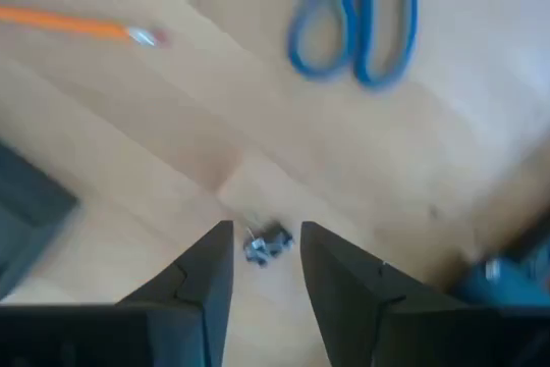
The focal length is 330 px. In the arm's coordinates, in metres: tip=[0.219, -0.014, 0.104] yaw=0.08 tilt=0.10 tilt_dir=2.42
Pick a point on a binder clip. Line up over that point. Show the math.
Binder clip: at (267, 245)
Where the gripper would land: (271, 159)
Offset right in the picture ≈ -0.002 m
Offset up in the picture ≈ -0.063 m
Picture right, in the arm's axes = (cos(yaw), sin(yaw)) = (cos(0.08), sin(0.08)) = (0.997, 0.080)
Picture up, in the arm's axes = (-sin(yaw), cos(yaw)) = (-0.080, 0.997)
Move = offset right × picture right + offset up × picture up = -0.002 × (0.997, 0.080) + (-0.063) × (-0.080, 0.997) = (0.003, -0.063) m
New position = tip + move = (0.219, -0.014) + (0.003, -0.063) = (0.222, -0.077) m
Distance to move = √(0.003² + (-0.063)²) = 0.063 m
Lined up before moving (within 0.02 m)? 0.063 ≥ 0.02, so no
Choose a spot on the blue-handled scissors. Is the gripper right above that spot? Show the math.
Blue-handled scissors: at (355, 41)
Where the gripper would land: (271, 159)
Offset right in the picture ≈ 0.050 m
Offset up in the picture ≈ 0.075 m
Picture right, in the arm's axes = (cos(yaw), sin(yaw)) = (cos(0.08), sin(0.08)) = (0.997, 0.080)
Picture up, in the arm's axes = (-sin(yaw), cos(yaw)) = (-0.080, 0.997)
Move = offset right × picture right + offset up × picture up = 0.050 × (0.997, 0.080) + 0.075 × (-0.080, 0.997) = (0.044, 0.079) m
New position = tip + move = (0.219, -0.014) + (0.044, 0.079) = (0.263, 0.065) m
Distance to move = √(0.044² + 0.079²) = 0.090 m
Lined up (within 0.02 m)? 0.090 ≥ 0.02, so no
